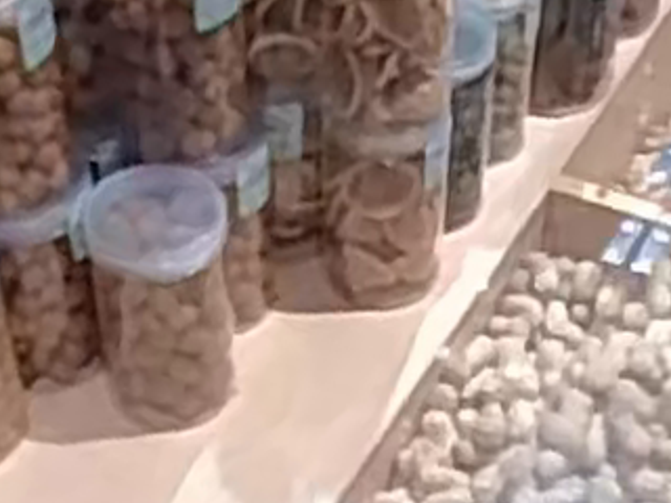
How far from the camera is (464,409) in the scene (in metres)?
0.846

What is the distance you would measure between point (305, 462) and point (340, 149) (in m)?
0.161

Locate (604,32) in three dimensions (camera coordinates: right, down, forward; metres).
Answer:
(0.179, -0.146, 1.062)

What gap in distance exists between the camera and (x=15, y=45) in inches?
26.70

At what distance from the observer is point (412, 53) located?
77.0 centimetres

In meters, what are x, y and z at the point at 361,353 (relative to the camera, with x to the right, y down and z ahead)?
(0.014, 0.056, 0.870)

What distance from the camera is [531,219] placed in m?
0.941

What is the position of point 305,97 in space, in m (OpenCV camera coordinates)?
(-0.016, -0.081, 0.833)

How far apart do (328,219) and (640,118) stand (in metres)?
0.404

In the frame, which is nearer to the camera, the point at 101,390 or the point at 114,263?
the point at 114,263

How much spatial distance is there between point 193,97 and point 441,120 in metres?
0.135

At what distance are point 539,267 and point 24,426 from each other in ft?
1.028

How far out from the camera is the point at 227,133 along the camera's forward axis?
774 millimetres

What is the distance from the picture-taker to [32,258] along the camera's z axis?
2.503 ft

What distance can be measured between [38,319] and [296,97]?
177 mm

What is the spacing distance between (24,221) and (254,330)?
15.8 centimetres

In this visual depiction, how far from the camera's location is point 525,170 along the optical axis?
95.3cm

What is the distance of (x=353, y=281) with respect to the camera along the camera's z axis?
0.871m

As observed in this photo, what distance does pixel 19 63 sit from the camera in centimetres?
68.6
